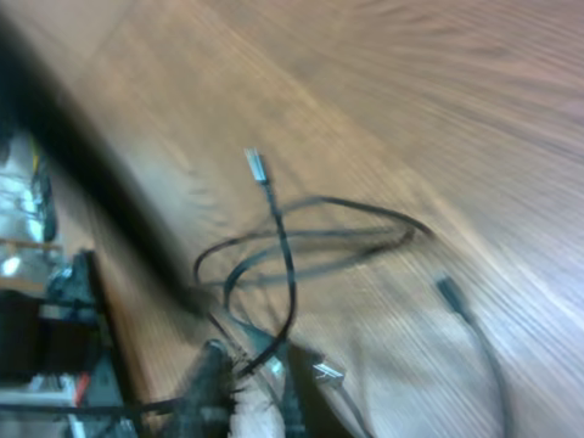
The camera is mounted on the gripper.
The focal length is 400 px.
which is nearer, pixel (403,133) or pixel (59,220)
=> pixel (403,133)
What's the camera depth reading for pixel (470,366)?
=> roughly 0.277 m
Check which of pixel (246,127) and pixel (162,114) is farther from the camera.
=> pixel (162,114)
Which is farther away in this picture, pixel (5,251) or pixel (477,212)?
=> pixel (5,251)
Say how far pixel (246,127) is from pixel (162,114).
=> roughly 0.178 m
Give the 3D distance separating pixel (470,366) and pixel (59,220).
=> roughly 0.642 m
